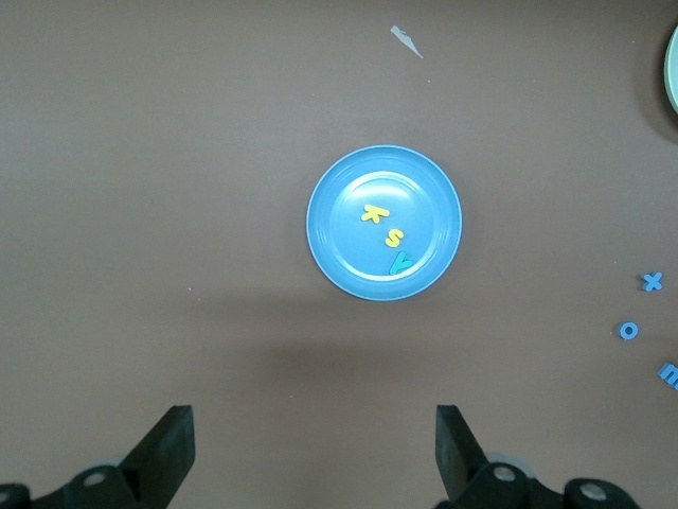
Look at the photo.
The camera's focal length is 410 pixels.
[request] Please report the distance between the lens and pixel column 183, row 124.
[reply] About 52.7 centimeters from the camera.
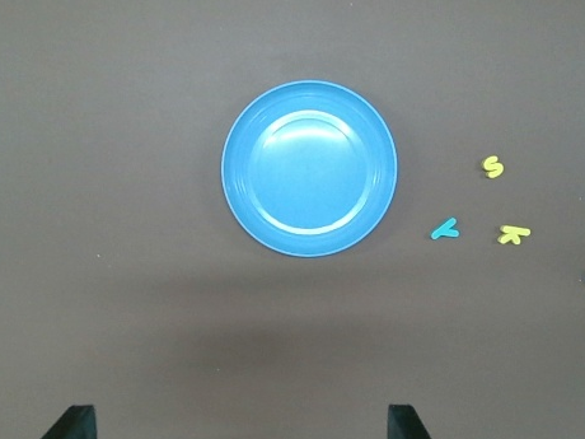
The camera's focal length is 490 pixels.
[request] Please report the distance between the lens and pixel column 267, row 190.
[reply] About 57.6 centimeters from the camera.
